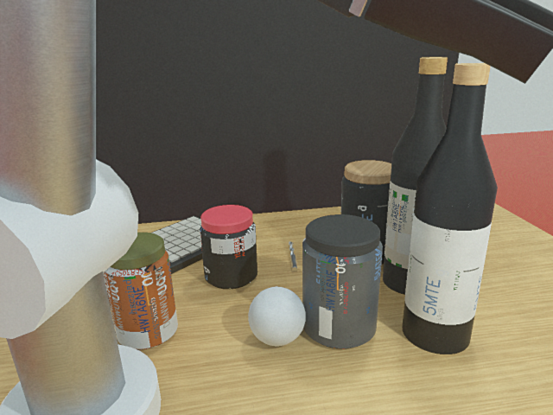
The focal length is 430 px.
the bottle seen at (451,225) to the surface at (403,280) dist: 18 cm
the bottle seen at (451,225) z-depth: 41 cm
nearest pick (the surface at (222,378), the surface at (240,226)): the surface at (222,378)
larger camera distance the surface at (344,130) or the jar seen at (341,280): the surface at (344,130)
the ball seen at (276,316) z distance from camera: 46 cm
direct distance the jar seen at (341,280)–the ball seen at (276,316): 8 cm
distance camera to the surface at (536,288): 58 cm
